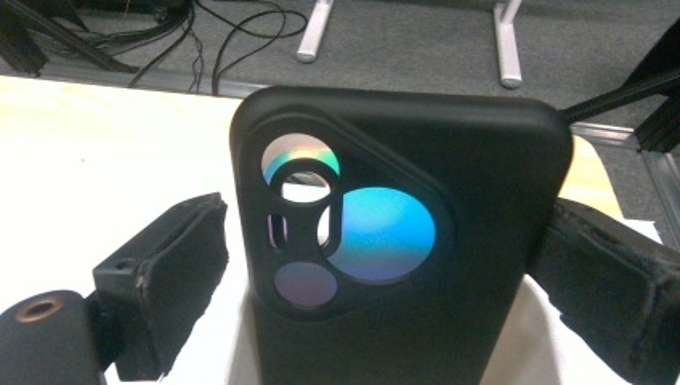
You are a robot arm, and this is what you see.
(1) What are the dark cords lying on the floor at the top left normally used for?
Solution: Carrying power or data
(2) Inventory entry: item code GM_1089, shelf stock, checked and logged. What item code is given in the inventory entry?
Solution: GM_1089
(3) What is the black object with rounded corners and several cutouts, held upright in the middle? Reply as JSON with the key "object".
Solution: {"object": "phone case"}
(4) Guess how far the spot at 156,305 is from the lens. Measure in mm. Reply in plain English.
Solution: The spot at 156,305 appears at a camera distance of 64 mm.
(5) Could you estimate how far the spot at 382,16 is from the camera (mm)? Reply in plain English.
Solution: The estimated depth of the spot at 382,16 from the camera is 1487 mm.
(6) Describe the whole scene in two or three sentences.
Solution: A black item with rounded corners and several cutouts on its face stands upright between two black gripper fingers, with shiny blue and rainbow-tinted surfaces showing through the openings. Behind it is a light-coloured tabletop, part of which looks bright white. Beyond the table there is a grey floor with loose dark cables and pale metal legs.
(7) depth of the spot at 586,127
Measure in mm. Reply in plain English.
Solution: Measured from the camera, the spot at 586,127 is 1187 mm away.
(8) Give me the depth of the black phone case at 401,241. Measure in mm. Reply in plain English.
Solution: The estimated depth of the black phone case at 401,241 from the camera is 79 mm.
